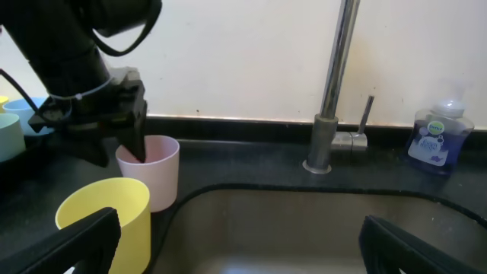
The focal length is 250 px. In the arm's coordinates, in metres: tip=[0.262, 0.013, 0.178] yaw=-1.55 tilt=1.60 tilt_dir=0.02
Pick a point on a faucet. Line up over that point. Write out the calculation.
Faucet: pixel (334, 84)
Spot straight below the gripper: below the picture
Gap right in the picture ≈ 0.130 m
Gap up in the picture ≈ 0.287 m
Picture right, in the arm's axes = (cos(yaw), sin(yaw)) = (cos(-1.55), sin(-1.55)) = (0.021, -1.000)
Picture up, in the arm's axes = (-sin(yaw), cos(yaw)) = (1.000, 0.021)
Move = gap right × picture right + gap up × picture up = 0.130 × (0.021, -1.000) + 0.287 × (1.000, 0.021) = (0.290, -0.124) m
Target = tip + move = (0.262, 0.013) + (0.290, -0.124) = (0.552, -0.111) m
Length of the move = √(0.290² + (-0.124)²) = 0.315 m
Already lined up (within 0.02 m)? 0.315 ≥ 0.02, so no
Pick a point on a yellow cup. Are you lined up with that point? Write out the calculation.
Yellow cup: pixel (135, 237)
Spot straight below the gripper: below the picture
Gap right in the picture ≈ -0.094 m
Gap up in the picture ≈ 0.078 m
Picture right, in the arm's axes = (cos(yaw), sin(yaw)) = (cos(-1.55), sin(-1.55)) = (0.021, -1.000)
Picture up, in the arm's axes = (-sin(yaw), cos(yaw)) = (1.000, 0.021)
Move = gap right × picture right + gap up × picture up = -0.094 × (0.021, -1.000) + 0.078 × (1.000, 0.021) = (0.076, 0.096) m
Target = tip + move = (0.262, 0.013) + (0.076, 0.096) = (0.338, 0.109) m
Length of the move = √(0.076² + 0.096²) = 0.122 m
Lined up (within 0.02 m)? 0.122 ≥ 0.02, so no
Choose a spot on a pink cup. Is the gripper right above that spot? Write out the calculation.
Pink cup: pixel (154, 181)
Spot straight below the gripper: below the picture
Gap right in the picture ≈ -0.108 m
Gap up in the picture ≈ 0.167 m
Picture right, in the arm's axes = (cos(yaw), sin(yaw)) = (cos(-1.55), sin(-1.55)) = (0.021, -1.000)
Picture up, in the arm's axes = (-sin(yaw), cos(yaw)) = (1.000, 0.021)
Move = gap right × picture right + gap up × picture up = -0.108 × (0.021, -1.000) + 0.167 × (1.000, 0.021) = (0.165, 0.112) m
Target = tip + move = (0.262, 0.013) + (0.165, 0.112) = (0.427, 0.125) m
Length of the move = √(0.165² + 0.112²) = 0.199 m
Lined up (within 0.02 m)? 0.199 ≥ 0.02, so no
